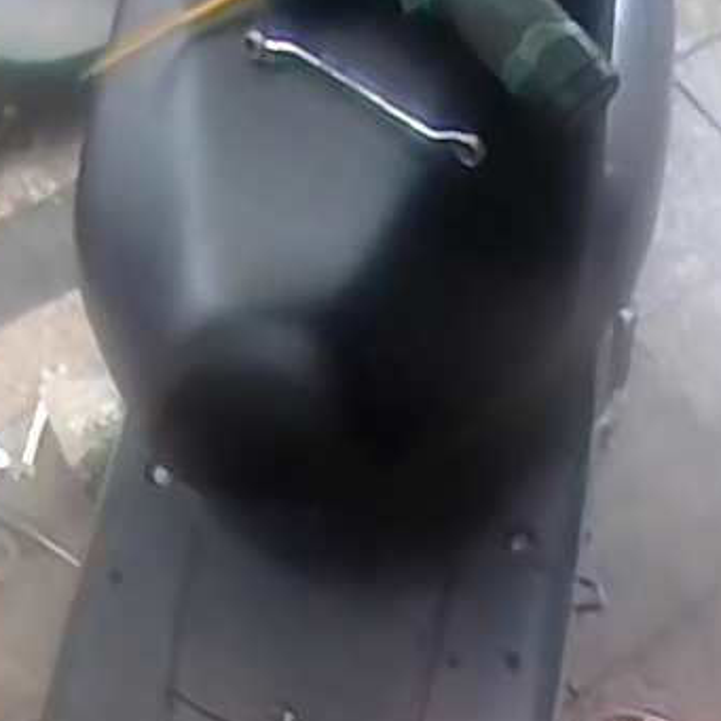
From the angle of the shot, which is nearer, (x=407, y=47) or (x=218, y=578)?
(x=407, y=47)

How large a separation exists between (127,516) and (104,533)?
26mm

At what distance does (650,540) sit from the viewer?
133.2 centimetres

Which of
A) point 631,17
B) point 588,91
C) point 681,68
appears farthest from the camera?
point 681,68

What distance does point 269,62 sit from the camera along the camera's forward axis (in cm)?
75.3

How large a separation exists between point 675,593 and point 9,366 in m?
0.772

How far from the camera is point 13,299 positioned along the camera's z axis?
5.294 ft

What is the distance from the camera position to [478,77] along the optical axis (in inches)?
28.61

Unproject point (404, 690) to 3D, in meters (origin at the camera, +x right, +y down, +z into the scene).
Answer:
(0.035, 0.254, 1.016)

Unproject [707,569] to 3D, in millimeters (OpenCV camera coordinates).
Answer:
(356, 214, 1327)

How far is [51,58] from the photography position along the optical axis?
1.649 metres

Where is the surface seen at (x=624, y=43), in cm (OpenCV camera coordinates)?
(20.8, -24.9, 99.3)

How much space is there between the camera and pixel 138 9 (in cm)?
87.7

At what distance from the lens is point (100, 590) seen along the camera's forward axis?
1.040 m

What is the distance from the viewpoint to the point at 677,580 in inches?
51.80

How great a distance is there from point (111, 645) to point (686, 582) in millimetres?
599

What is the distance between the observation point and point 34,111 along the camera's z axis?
162.4 cm

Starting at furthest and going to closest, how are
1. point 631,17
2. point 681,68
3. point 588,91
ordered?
point 681,68 → point 631,17 → point 588,91

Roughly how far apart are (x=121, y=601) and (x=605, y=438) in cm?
59.1

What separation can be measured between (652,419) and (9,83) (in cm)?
89.2

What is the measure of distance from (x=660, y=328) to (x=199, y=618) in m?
0.685

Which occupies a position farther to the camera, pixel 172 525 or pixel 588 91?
pixel 172 525

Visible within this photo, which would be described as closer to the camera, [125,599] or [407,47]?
[407,47]
